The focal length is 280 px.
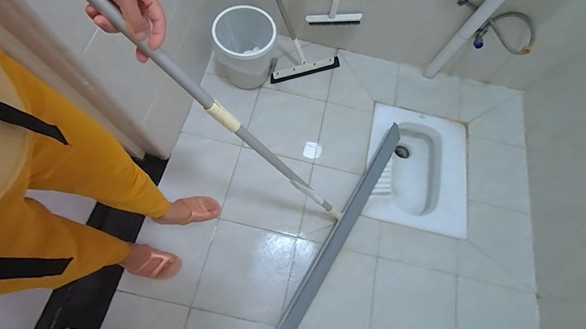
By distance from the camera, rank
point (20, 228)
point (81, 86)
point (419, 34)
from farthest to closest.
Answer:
point (419, 34) → point (81, 86) → point (20, 228)

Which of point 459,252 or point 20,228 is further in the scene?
point 459,252

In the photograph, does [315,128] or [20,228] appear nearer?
[20,228]

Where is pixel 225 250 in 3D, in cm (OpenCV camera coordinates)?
(-24.1, 31.0, 101.8)

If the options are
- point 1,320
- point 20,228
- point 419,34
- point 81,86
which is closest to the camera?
point 20,228

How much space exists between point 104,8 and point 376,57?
1163mm

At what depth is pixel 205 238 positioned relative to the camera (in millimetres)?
1022

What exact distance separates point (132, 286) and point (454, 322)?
108.9cm

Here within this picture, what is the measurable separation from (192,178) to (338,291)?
0.669m

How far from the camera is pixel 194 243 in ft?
3.321

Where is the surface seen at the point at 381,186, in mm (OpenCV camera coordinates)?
(350, 88, 1122)

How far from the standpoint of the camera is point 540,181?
1.109 metres

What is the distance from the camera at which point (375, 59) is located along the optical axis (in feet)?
4.222

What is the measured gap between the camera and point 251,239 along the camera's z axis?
1031 millimetres

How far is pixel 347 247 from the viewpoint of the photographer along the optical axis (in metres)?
1.037

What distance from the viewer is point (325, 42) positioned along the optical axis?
4.248 feet

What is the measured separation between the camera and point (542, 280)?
3.245ft

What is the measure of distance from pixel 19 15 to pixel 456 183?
133.6 centimetres

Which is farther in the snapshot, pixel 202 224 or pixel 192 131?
pixel 192 131

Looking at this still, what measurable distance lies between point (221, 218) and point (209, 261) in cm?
15.4

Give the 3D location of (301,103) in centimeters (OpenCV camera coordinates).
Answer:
(3.5, -26.5, 122.2)

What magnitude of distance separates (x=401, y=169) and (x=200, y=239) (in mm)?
901

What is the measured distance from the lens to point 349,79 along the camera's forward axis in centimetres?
126.8
